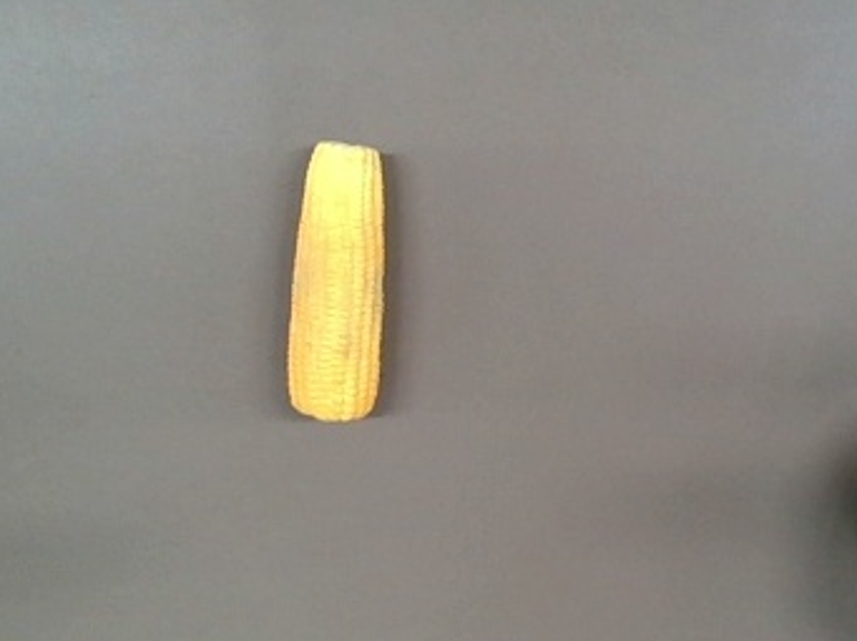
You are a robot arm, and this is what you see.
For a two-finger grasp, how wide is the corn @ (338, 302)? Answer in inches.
Approximately 1.8 inches.
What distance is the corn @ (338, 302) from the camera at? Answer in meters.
The camera is 0.526 meters from the corn @ (338, 302).
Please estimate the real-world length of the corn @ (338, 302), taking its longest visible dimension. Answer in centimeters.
Probably 15.1 centimeters.
